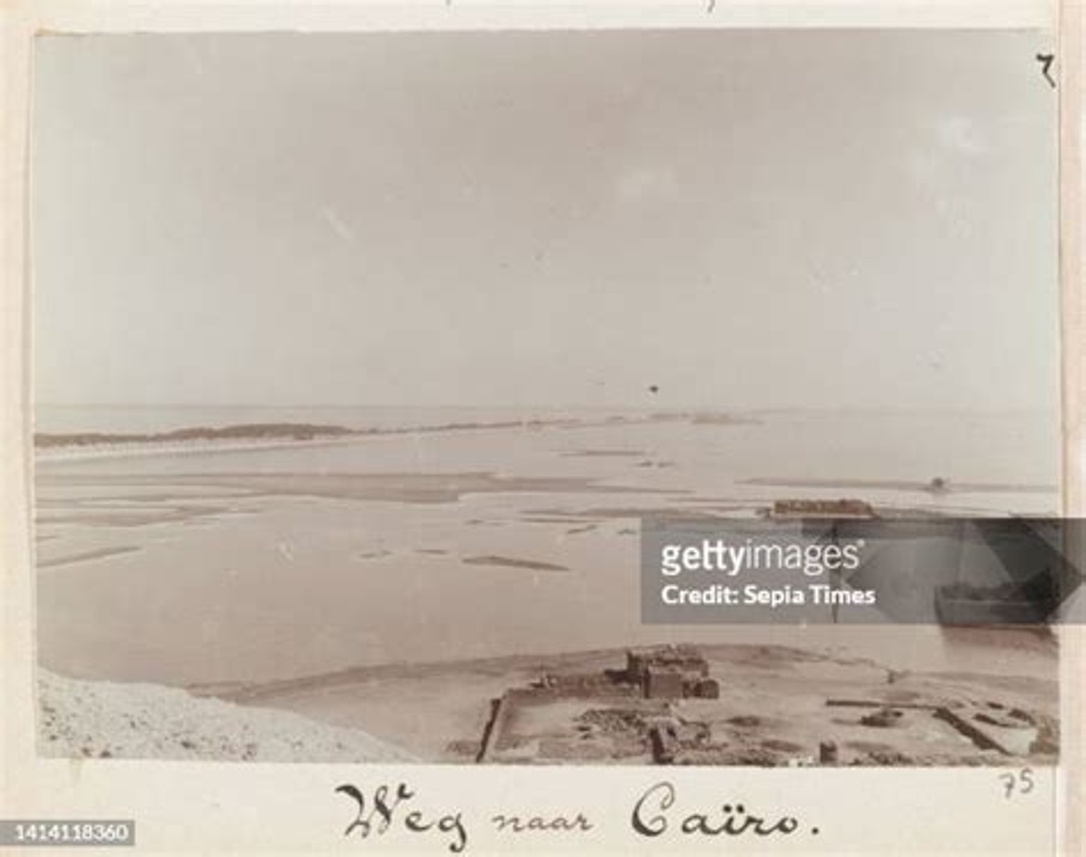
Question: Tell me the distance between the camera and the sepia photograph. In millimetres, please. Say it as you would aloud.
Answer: One hundred fifty-eight millimetres

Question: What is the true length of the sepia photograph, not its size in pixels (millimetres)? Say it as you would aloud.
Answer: One hundred ten millimetres

